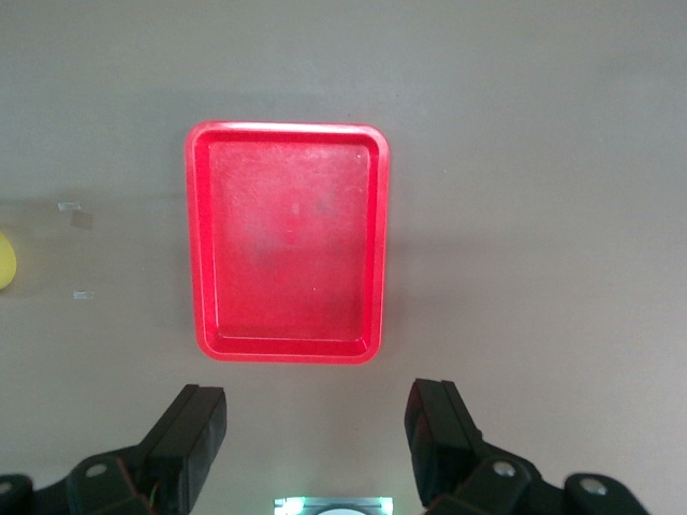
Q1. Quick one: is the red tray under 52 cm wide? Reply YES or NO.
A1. YES.

